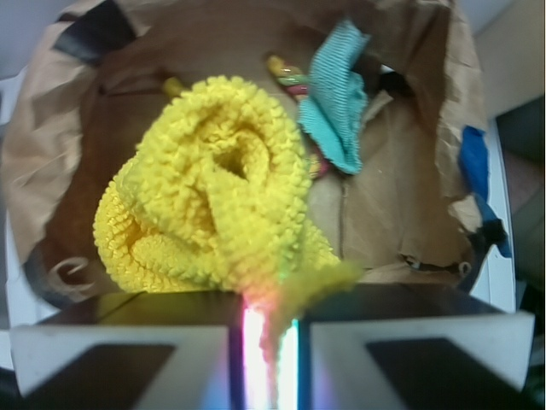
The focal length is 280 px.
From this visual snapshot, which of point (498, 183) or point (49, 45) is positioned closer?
point (49, 45)

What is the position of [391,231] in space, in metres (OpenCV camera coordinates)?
(0.112, 0.019, 0.237)

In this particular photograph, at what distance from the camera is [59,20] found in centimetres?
12.3

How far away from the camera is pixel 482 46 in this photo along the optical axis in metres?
0.226

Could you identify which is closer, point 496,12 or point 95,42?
point 95,42

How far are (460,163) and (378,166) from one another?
99 mm

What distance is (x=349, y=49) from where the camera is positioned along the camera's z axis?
0.180 metres

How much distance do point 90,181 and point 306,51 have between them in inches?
7.78

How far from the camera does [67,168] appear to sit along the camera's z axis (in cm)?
12.8

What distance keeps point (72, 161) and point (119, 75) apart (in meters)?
0.118

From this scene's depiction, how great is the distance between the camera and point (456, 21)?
5.11 inches

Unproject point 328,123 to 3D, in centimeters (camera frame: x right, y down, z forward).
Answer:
(5.3, -6.5, 21.4)

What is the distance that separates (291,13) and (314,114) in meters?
0.072

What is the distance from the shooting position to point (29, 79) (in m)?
0.119

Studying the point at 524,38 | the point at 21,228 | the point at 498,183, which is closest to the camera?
the point at 21,228

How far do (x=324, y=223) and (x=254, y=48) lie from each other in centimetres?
15.3

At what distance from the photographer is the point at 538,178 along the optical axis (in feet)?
1.194

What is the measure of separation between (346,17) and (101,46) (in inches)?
5.88

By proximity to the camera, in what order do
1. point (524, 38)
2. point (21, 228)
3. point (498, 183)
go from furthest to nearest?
point (498, 183), point (524, 38), point (21, 228)

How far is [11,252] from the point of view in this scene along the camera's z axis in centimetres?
21.3

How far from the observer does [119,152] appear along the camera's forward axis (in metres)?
0.220

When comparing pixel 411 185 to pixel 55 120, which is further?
pixel 411 185

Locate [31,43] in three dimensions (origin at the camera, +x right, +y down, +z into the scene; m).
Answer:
(-0.194, -0.140, 0.214)
